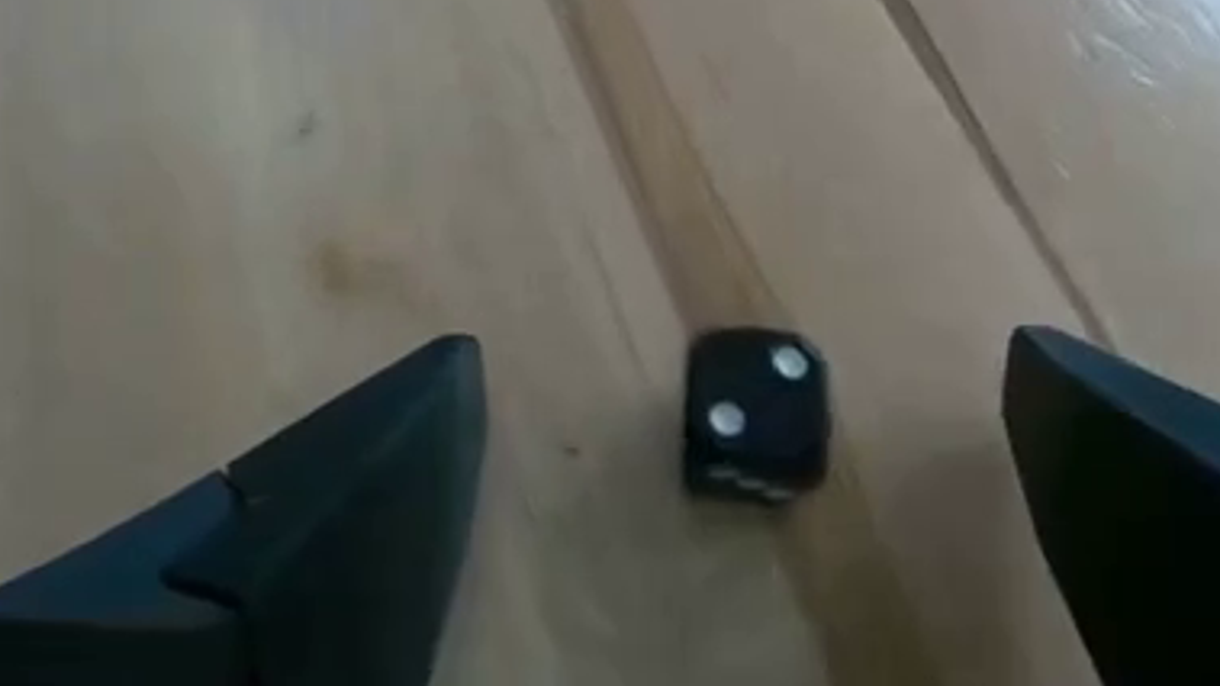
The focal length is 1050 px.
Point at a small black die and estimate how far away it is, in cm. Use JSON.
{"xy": [754, 458], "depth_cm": 10.0}
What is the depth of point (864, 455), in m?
0.110
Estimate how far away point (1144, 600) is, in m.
0.082
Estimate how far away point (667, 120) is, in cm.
13.1
